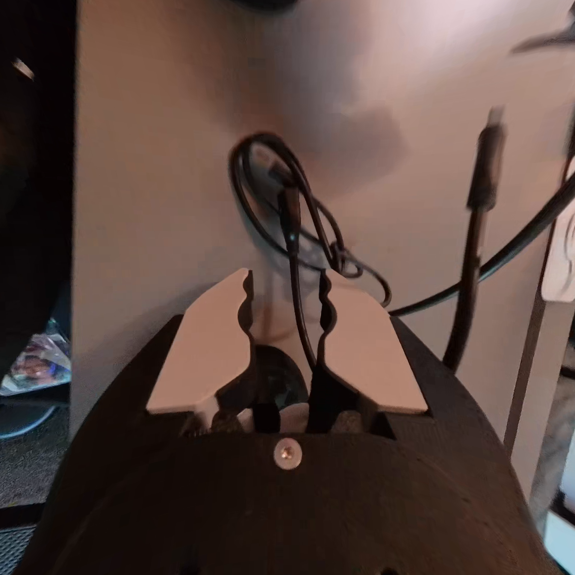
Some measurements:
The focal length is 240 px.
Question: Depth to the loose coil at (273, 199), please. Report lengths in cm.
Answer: 16.7

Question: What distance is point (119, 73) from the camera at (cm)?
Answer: 12.2

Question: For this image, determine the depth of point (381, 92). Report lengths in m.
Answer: 0.195

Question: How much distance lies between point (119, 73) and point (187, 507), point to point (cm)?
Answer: 18.0

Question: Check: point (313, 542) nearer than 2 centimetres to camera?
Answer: no

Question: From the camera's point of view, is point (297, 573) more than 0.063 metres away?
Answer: no

